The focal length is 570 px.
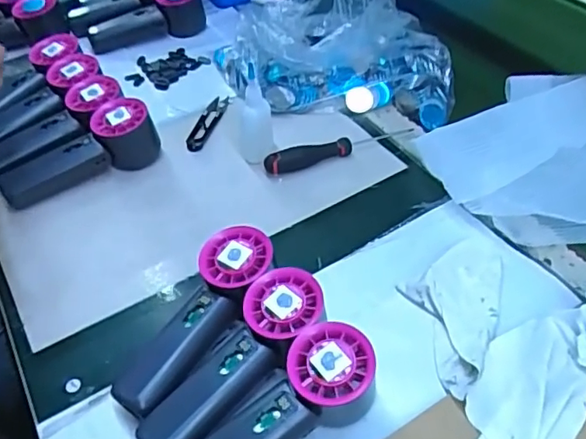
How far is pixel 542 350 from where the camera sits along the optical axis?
416 millimetres

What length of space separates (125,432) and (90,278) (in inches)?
6.03

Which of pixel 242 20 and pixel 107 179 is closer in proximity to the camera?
pixel 107 179

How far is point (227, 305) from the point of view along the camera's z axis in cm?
42.4

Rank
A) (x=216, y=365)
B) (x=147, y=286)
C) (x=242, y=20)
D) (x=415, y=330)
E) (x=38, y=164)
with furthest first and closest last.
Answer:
(x=242, y=20)
(x=38, y=164)
(x=147, y=286)
(x=415, y=330)
(x=216, y=365)

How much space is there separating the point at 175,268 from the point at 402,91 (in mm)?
325

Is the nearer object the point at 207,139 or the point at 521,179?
the point at 521,179

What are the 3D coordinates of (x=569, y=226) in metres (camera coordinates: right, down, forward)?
(0.248, 0.006, 0.506)

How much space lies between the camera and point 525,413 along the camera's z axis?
384 mm

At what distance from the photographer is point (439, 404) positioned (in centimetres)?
39.3

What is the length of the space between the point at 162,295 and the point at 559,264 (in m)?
0.339

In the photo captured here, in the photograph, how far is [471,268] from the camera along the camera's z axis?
0.474m

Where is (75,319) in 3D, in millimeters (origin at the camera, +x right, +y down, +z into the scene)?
(-176, 81, 468)

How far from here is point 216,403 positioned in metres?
0.376

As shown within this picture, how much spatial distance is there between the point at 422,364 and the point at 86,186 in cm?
37.0

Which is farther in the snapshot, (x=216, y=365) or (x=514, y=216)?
(x=514, y=216)

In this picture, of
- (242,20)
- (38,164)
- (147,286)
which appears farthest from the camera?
(242,20)

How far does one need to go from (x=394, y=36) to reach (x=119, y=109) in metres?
0.341

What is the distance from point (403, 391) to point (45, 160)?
0.402 metres

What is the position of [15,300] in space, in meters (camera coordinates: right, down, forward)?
(-0.231, 0.068, 0.483)

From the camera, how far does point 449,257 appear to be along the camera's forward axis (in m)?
0.478

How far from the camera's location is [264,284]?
1.373ft

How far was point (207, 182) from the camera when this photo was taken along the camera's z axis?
1.913 feet
